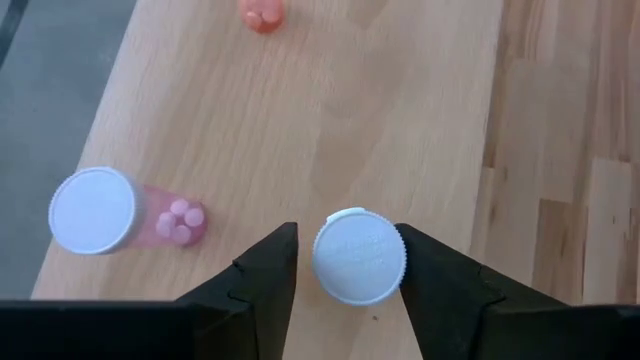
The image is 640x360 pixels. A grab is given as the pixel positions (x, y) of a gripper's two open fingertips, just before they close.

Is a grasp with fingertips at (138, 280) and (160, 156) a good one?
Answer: Yes

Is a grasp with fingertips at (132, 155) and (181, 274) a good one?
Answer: Yes

